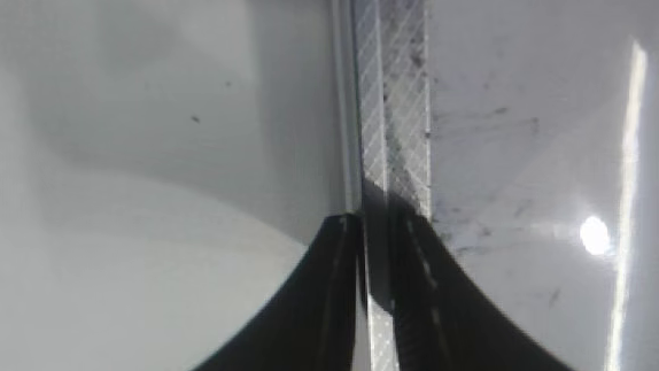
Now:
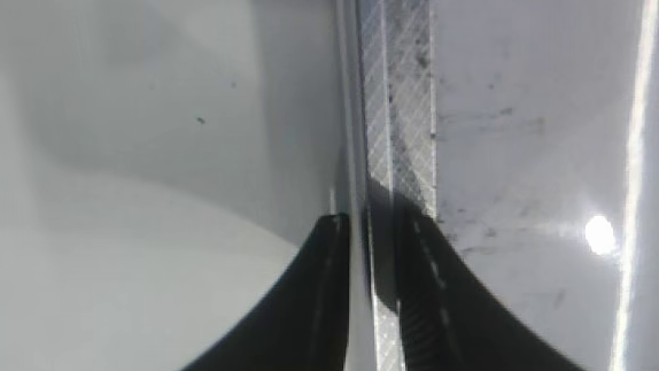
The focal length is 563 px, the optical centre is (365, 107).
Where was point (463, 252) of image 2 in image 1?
[457, 251]
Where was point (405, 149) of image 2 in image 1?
[400, 149]
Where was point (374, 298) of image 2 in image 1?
[369, 297]
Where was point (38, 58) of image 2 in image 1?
[36, 59]
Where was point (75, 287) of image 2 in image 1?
[74, 285]
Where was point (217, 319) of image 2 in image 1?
[214, 316]
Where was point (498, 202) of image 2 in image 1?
[490, 199]
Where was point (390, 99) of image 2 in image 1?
[385, 98]
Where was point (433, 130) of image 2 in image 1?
[428, 129]
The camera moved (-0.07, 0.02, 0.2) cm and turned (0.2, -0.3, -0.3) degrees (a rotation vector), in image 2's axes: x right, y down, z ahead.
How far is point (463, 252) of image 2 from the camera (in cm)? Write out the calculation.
Same point in image 1: (457, 251)
Lens distortion: small
With the camera's turn undone = (457, 251) rotated by (-0.2, 0.3, 0.3) degrees = (459, 254)
Shift in x = 459 - 463 = -4 px, too small to triangulate
Depth ≈ 12.6 cm
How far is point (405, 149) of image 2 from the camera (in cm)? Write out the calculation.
Same point in image 1: (400, 149)
Lens distortion: small
With the camera's turn undone = (400, 149) rotated by (-0.2, 0.3, 0.3) degrees = (403, 151)
Shift in x = 403 - 405 = -2 px, too small to triangulate
Depth ≈ 11.4 cm
